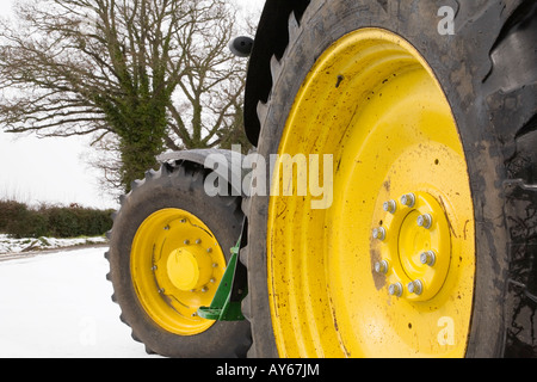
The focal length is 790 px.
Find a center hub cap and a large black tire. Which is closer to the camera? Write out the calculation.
Center hub cap: at (414, 246), depth: about 263.9 cm
Large black tire: at (121, 244), depth: about 459.3 cm
Compare the depths: 263.9 < 459.3
Closer to the camera: center hub cap
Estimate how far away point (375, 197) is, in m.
2.917
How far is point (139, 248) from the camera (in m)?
4.606
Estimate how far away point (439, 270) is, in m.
2.536
